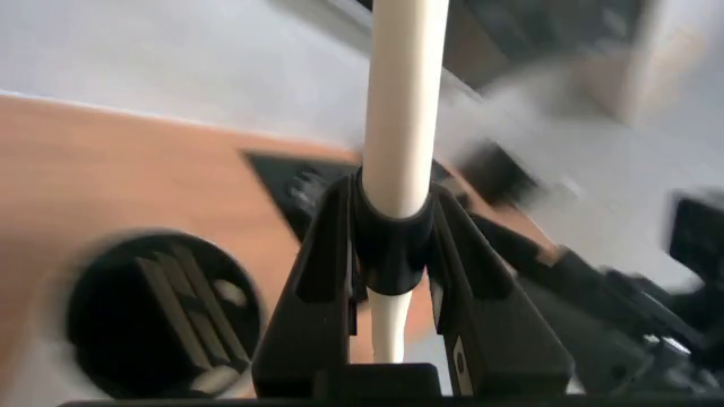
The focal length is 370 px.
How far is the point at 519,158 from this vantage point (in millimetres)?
1493

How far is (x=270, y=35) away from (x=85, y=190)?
1.508 ft

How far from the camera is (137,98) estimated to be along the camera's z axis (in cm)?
68.6

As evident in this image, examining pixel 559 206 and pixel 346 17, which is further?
pixel 559 206

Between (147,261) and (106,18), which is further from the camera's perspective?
(106,18)

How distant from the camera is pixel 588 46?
0.818m

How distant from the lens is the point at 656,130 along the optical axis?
4.658ft

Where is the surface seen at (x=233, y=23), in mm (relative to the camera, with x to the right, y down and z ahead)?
(-232, -343, 675)

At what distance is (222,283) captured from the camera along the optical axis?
0.290 metres

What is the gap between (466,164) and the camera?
5.107 ft

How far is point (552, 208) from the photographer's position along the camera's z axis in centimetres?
156.6

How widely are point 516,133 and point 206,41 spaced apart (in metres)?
1.256

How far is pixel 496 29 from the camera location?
0.772 meters

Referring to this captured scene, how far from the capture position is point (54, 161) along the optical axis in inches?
18.83

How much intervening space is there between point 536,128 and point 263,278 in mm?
1331

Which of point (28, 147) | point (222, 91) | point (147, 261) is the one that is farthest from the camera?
point (222, 91)

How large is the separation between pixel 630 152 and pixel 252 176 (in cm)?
150.0

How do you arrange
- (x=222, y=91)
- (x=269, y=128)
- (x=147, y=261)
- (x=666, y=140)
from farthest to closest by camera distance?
(x=666, y=140)
(x=269, y=128)
(x=222, y=91)
(x=147, y=261)

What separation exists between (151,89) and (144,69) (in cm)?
5.0

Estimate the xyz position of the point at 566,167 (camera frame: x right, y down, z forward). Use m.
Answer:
(0.873, -0.172, 1.534)

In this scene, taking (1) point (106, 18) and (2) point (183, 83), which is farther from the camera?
(2) point (183, 83)

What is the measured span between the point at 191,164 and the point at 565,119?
4.619ft

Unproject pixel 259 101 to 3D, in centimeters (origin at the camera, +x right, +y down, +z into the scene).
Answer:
(-23.7, -25.6, 87.4)
